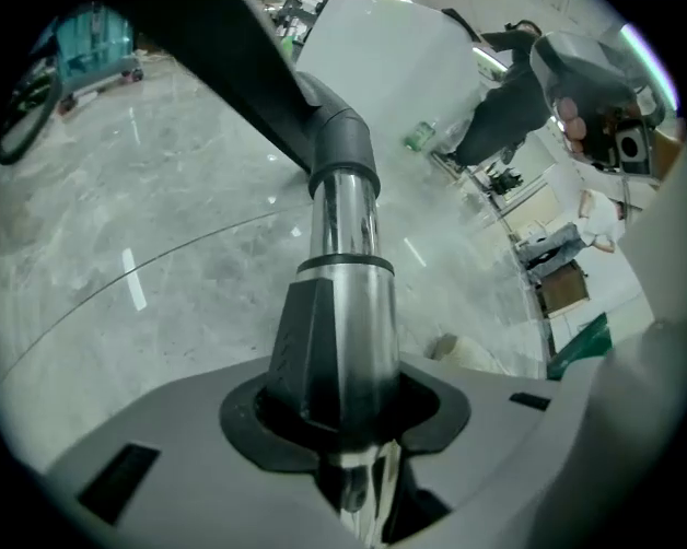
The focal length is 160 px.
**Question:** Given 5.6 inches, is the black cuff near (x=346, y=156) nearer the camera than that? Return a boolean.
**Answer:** True

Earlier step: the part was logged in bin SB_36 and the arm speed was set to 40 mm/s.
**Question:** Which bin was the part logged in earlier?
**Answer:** The part was logged in bin SB_36.

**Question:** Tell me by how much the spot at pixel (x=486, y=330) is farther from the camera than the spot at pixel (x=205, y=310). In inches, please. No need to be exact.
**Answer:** 7

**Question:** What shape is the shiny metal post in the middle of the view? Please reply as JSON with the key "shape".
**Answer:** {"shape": "cylinder"}

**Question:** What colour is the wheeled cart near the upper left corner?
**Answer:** The cart is teal.

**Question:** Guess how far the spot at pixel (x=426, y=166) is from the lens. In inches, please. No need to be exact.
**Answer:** 25

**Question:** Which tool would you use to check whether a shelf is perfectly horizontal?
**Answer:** A spirit level

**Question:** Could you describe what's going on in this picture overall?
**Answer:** This is a wide, fisheye view of an indoor space with a glossy, marble-patterned floor. An upright post joined to a dark arm rises from a grey base in the foreground. People and assorted equipment can be seen in the background.

